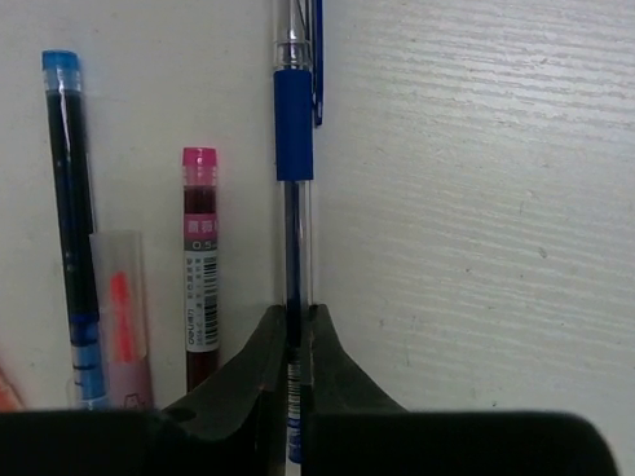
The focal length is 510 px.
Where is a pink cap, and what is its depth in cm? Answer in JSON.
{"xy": [194, 157], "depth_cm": 14.4}
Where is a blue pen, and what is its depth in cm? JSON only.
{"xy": [62, 73], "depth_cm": 14.2}
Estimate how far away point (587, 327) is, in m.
0.146
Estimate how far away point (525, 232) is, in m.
0.144
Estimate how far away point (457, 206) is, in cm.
14.4
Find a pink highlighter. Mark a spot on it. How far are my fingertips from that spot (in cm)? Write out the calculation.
Where the fingertips would meet: pixel (301, 317), depth ≈ 14.9 cm
Pink highlighter: pixel (117, 250), depth ≈ 15.0 cm
Ahead = object depth − fingertip depth = 15.0 − 14.9 = 0.1 cm
Right of the fingertips ≈ -5.4 cm
Down from the fingertips ≈ -1.9 cm
Distance = √(ahead² + right² + down²) = √(0.1² + (-5.4)² + (-1.9)²) = 5.7 cm
